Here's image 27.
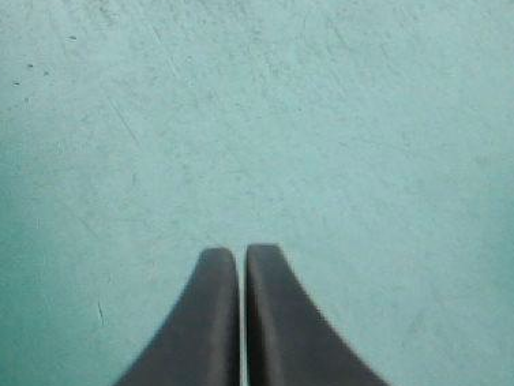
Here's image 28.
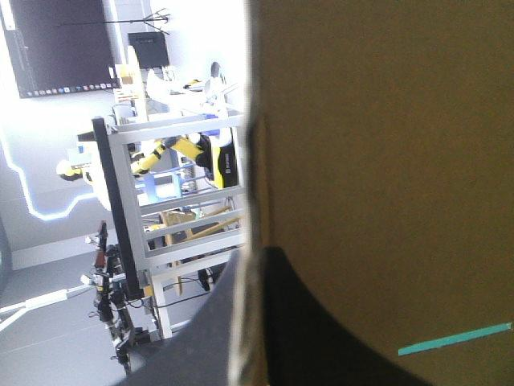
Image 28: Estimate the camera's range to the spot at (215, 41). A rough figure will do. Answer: It's about 293 centimetres away.
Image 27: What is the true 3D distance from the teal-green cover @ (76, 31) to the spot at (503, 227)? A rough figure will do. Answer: Straight line: 26 centimetres.
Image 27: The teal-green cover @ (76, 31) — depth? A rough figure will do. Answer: The depth is 38 centimetres.
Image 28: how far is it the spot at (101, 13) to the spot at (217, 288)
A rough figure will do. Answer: I get 508 centimetres.
